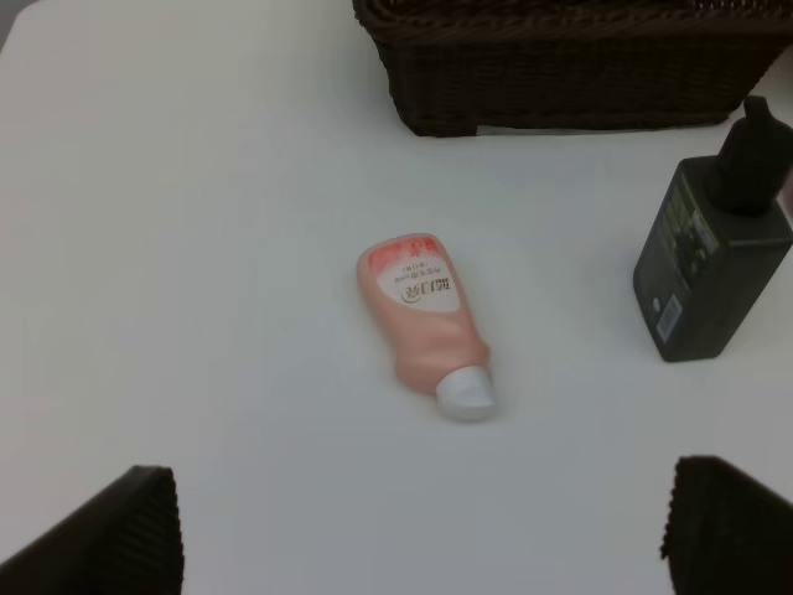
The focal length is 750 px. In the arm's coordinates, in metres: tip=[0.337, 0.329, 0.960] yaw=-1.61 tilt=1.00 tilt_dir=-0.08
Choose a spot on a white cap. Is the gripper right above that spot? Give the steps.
White cap: at (467, 394)
Where the gripper would land: below the picture
Gap right in the picture ≈ 0.043 m
Gap up in the picture ≈ 0.130 m
Picture right, in the arm's axes = (cos(yaw), sin(yaw)) = (cos(-1.61), sin(-1.61)) = (-0.039, -0.999)
Picture up, in the arm's axes = (-sin(yaw), cos(yaw)) = (0.999, -0.039)
Move = gap right × picture right + gap up × picture up = 0.043 × (-0.039, -0.999) + 0.130 × (0.999, -0.039) = (0.128, -0.048) m
Goal = tip + move = (0.337, 0.329) + (0.128, -0.048) = (0.465, 0.281) m
Distance to move = √(0.128² + (-0.048)²) = 0.137 m
Lined up (within 0.02 m)? 0.137 ≥ 0.02, so no
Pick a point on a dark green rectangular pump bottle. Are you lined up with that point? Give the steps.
Dark green rectangular pump bottle: at (709, 263)
Where the gripper would land: below the picture
Gap right in the picture ≈ 0.150 m
Gap up in the picture ≈ 0.169 m
Picture right, in the arm's axes = (cos(yaw), sin(yaw)) = (cos(-1.61), sin(-1.61)) = (-0.039, -0.999)
Picture up, in the arm's axes = (-sin(yaw), cos(yaw)) = (0.999, -0.039)
Move = gap right × picture right + gap up × picture up = 0.150 × (-0.039, -0.999) + 0.169 × (0.999, -0.039) = (0.163, -0.156) m
Goal = tip + move = (0.337, 0.329) + (0.163, -0.156) = (0.500, 0.173) m
Distance to move = √(0.163² + (-0.156)²) = 0.226 m
Lined up (within 0.02 m)? 0.226 ≥ 0.02, so no
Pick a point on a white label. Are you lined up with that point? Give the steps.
White label: at (420, 285)
Where the gripper would land: below the picture
Gap right in the picture ≈ 0.020 m
Gap up in the picture ≈ 0.196 m
Picture right, in the arm's axes = (cos(yaw), sin(yaw)) = (cos(-1.61), sin(-1.61)) = (-0.039, -0.999)
Picture up, in the arm's axes = (-sin(yaw), cos(yaw)) = (0.999, -0.039)
Move = gap right × picture right + gap up × picture up = 0.020 × (-0.039, -0.999) + 0.196 × (0.999, -0.039) = (0.195, -0.028) m
Goal = tip + move = (0.337, 0.329) + (0.195, -0.028) = (0.532, 0.301) m
Distance to move = √(0.195² + (-0.028)²) = 0.197 m
Lined up (within 0.02 m)? 0.197 ≥ 0.02, so no
